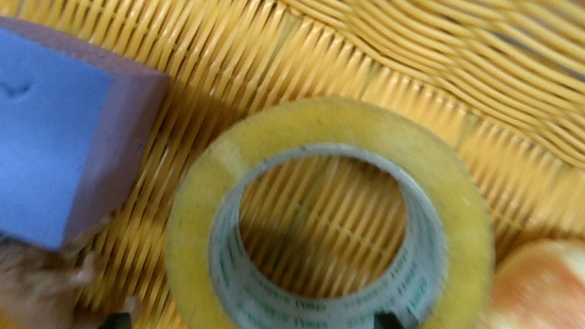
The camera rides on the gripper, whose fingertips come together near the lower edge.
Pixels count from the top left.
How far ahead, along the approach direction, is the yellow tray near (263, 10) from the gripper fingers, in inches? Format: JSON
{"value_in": 0.9}
